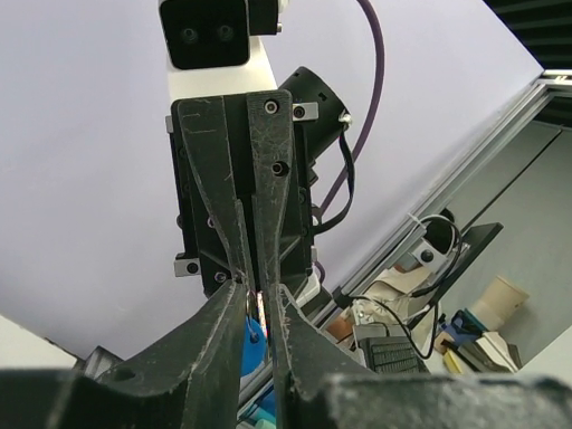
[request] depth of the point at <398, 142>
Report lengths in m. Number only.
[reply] 0.78
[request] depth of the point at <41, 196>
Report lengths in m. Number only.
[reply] 0.74
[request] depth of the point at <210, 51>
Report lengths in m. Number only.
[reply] 0.23
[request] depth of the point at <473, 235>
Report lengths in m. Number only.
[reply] 0.74
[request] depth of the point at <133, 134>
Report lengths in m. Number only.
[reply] 0.73
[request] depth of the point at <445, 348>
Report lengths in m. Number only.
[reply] 2.77
